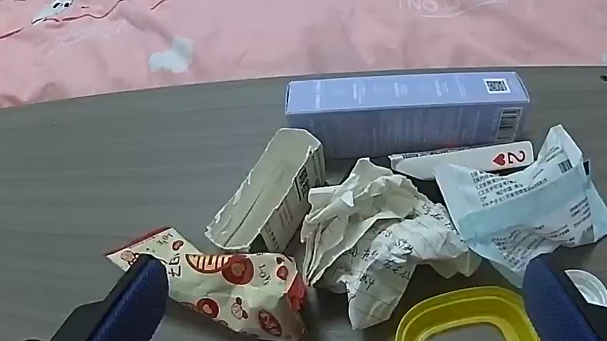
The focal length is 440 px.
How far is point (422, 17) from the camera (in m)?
0.527
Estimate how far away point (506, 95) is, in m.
0.261
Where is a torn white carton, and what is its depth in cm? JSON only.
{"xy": [272, 193], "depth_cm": 23.0}
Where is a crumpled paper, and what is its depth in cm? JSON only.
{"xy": [380, 240], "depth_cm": 19.9}
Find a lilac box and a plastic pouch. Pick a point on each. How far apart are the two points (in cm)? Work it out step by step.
Lilac box: at (409, 118), depth ≈ 26.5 cm
Plastic pouch: at (524, 218), depth ≈ 20.4 cm
Gap in the image plane ≈ 7.2 cm
Depth gap = 26.5 - 20.4 = 6.1 cm
Straight-line distance = √(gap in the image plane² + depth gap²) = √(7.2² + 6.1²) = 9.4 cm
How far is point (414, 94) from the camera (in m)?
0.265
